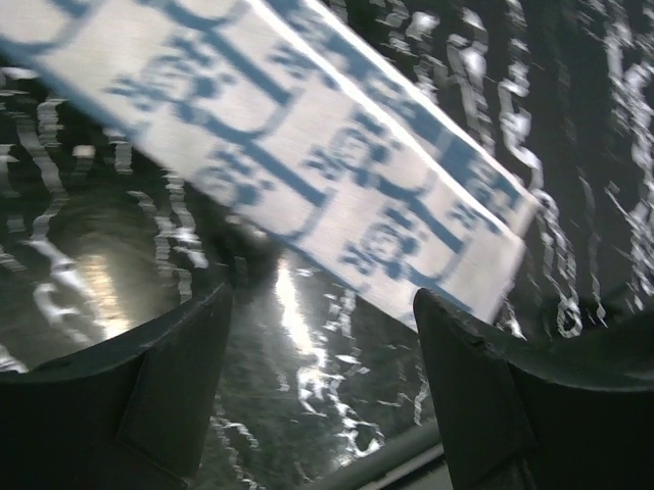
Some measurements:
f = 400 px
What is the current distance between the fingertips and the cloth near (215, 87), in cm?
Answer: 15.9 centimeters from the fingertips.
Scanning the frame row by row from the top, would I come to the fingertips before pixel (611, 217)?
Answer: No.
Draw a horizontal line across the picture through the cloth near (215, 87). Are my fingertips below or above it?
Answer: In the picture, the fingertips are below the cloth near (215, 87).
